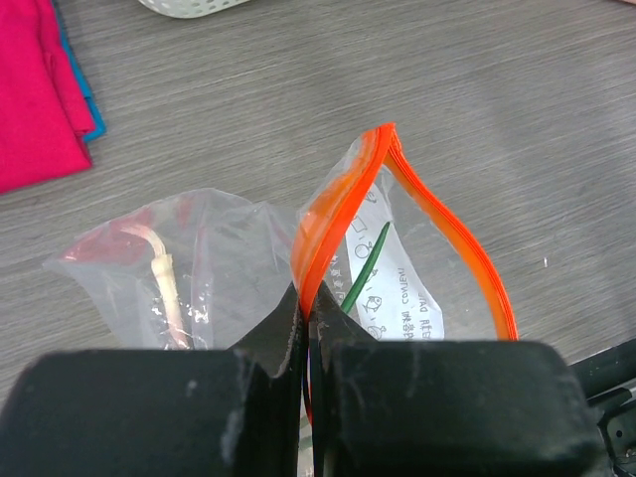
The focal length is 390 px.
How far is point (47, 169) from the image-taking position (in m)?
0.28

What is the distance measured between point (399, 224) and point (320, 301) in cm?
23.1

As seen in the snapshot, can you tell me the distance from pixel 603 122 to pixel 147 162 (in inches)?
16.48

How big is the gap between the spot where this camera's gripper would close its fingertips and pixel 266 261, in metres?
0.17

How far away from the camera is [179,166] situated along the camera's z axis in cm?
31.4

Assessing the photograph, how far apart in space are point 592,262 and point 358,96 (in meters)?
0.27

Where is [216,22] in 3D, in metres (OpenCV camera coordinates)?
(-0.087, -0.184, 0.325)

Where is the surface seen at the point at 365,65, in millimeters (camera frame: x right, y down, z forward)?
(40, -154, 341)

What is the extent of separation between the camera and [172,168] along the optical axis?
31.3 centimetres

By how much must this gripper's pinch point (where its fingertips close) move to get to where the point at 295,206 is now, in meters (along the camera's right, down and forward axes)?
(-0.016, -0.047, 0.177)

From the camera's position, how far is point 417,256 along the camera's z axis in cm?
33.6

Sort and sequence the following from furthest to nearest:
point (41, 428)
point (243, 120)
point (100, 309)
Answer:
point (243, 120) > point (100, 309) > point (41, 428)

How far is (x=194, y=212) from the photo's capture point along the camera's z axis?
31.0cm

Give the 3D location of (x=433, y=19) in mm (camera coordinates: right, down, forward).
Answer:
(105, -202, 353)

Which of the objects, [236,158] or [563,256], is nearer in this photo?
[236,158]

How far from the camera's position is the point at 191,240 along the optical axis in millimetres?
305

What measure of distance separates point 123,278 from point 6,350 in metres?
0.10

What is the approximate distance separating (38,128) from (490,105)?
1.204 ft

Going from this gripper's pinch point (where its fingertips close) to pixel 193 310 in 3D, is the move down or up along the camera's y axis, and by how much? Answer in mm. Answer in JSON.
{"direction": "down", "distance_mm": 36}

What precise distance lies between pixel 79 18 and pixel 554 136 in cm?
42.5

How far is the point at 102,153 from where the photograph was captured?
30.6 centimetres

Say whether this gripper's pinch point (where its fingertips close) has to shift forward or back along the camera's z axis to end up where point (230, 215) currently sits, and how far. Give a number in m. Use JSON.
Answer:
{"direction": "forward", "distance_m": 0.166}

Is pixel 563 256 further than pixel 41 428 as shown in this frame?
Yes

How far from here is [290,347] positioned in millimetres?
83

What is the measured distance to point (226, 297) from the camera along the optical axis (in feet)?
1.00

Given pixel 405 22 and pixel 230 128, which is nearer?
pixel 230 128

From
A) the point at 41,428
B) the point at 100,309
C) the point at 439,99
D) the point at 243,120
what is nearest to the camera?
the point at 41,428
